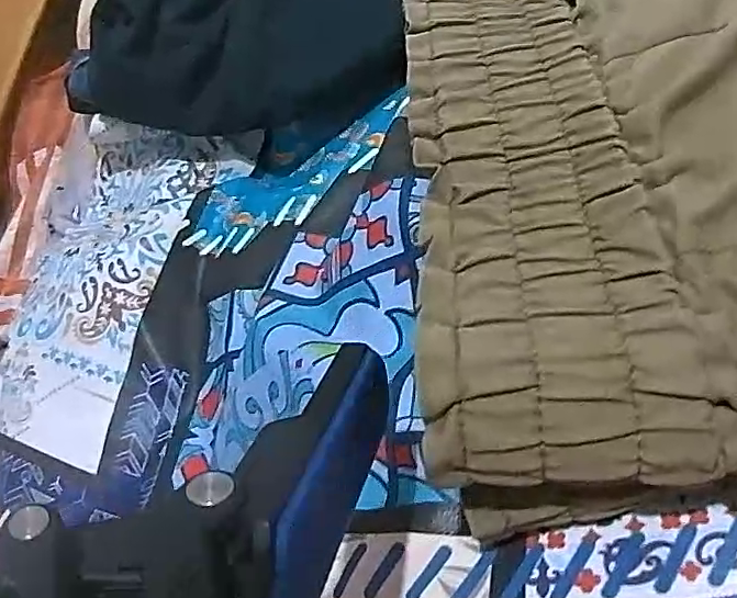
What's the 3D distance point x=215, y=87 to point x=569, y=356, in metres? Answer in JSON. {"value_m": 0.283}
How far off is point x=70, y=425 from point x=68, y=263, in metres? Answer in JSON. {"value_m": 0.091}
Check if point x=569, y=356 is closer to camera than point x=70, y=425. Answer in JSON. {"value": true}
Need the closer of point x=445, y=297 and point x=215, y=87 to the camera. Answer in JSON. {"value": "point x=445, y=297"}
